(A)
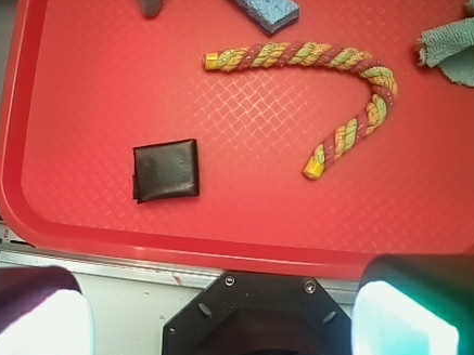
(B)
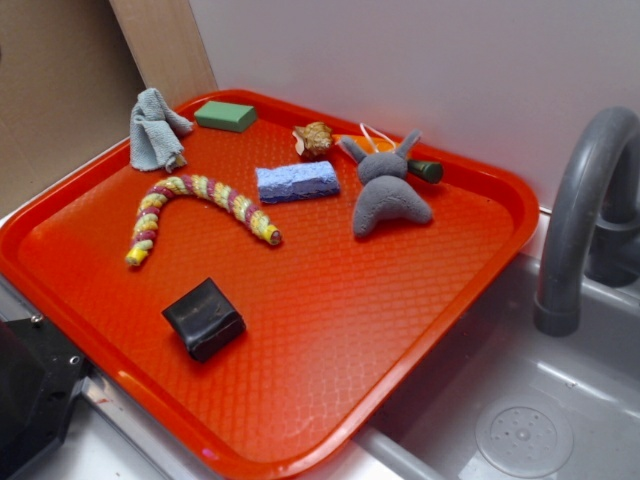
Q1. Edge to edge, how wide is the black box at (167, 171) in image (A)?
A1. 1.9 inches

